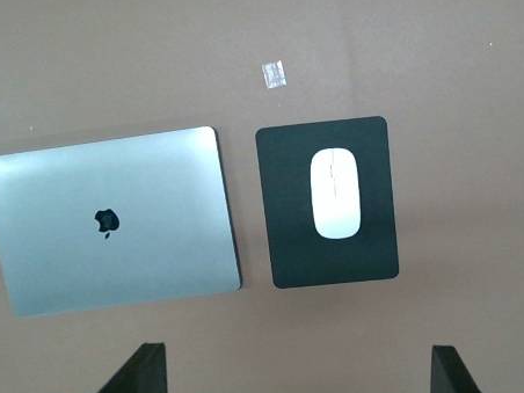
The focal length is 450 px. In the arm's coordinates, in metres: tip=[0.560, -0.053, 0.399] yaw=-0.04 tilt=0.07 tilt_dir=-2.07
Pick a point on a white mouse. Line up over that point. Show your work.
White mouse: pixel (333, 172)
Where the gripper would land: (330, 187)
Offset right in the picture ≈ 0.004 m
Offset up in the picture ≈ 0.019 m
Picture right, in the arm's axes = (cos(yaw), sin(yaw)) = (cos(-0.04), sin(-0.04)) = (0.999, -0.040)
Picture up, in the arm's axes = (-sin(yaw), cos(yaw)) = (0.040, 0.999)
Move = offset right * picture right + offset up * picture up = 0.004 * (0.999, -0.040) + 0.019 * (0.040, 0.999) = (0.005, 0.019) m
Target = tip + move = (0.560, -0.053) + (0.005, 0.019) = (0.565, -0.034) m
Distance to move = sqrt(0.005^2 + 0.019^2) = 0.01965 m
Lined up already (within 0.02 m)? 0.01965 < 0.02, so yes
